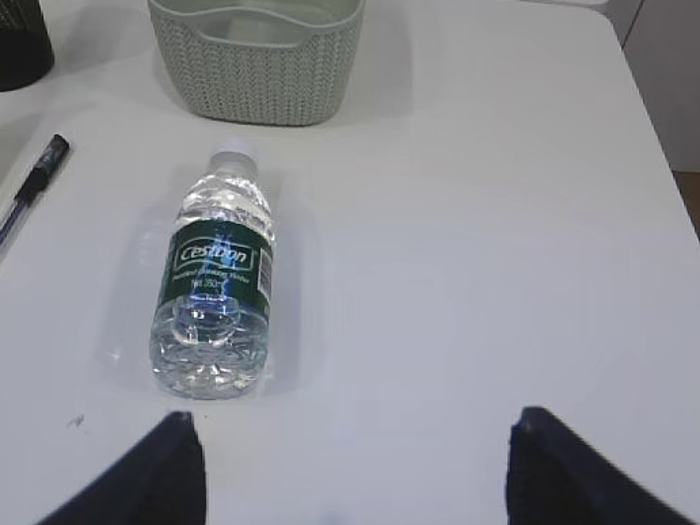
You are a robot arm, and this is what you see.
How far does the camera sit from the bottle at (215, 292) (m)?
0.339
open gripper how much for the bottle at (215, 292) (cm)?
5.7
